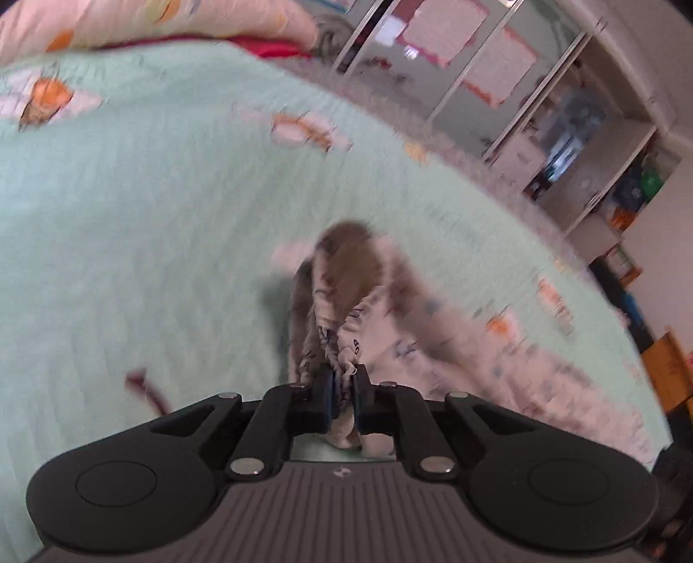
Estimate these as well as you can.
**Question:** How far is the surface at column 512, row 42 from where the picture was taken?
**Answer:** 1541 millimetres

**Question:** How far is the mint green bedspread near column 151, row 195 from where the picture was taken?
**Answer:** 187 millimetres

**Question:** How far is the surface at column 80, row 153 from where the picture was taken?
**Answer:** 161 millimetres

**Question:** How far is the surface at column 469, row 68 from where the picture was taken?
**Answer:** 1760 millimetres

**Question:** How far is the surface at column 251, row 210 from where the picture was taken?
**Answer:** 233 millimetres

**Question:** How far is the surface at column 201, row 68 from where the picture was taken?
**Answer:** 399 millimetres

